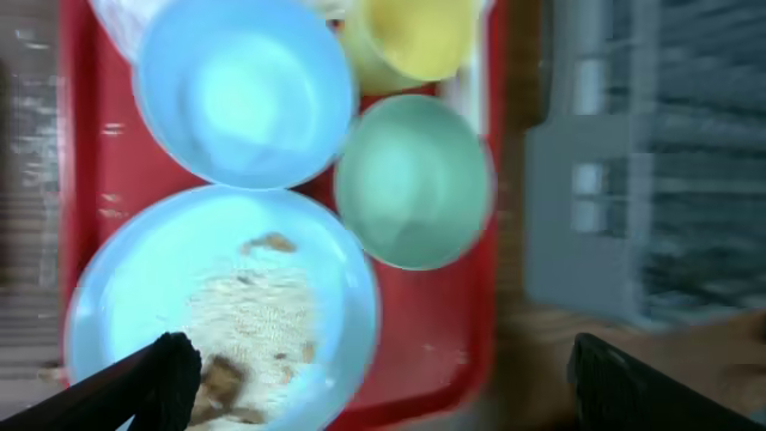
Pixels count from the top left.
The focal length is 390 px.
wrist-cam gripper alignment to the yellow cup at pixel x=405, y=36: 17 millimeters to the right, 65 millimeters up
lateral correction for the red tray at pixel x=429, y=370: Right
the blue bowl at pixel x=245, y=91 side-to-side offset from the fingertips: 92 millimeters to the left
the blue bowl at pixel x=245, y=91 observed depth: 261 millimeters
Up/down (gripper camera) from the gripper axis to the red tray at pixel x=429, y=370: Down
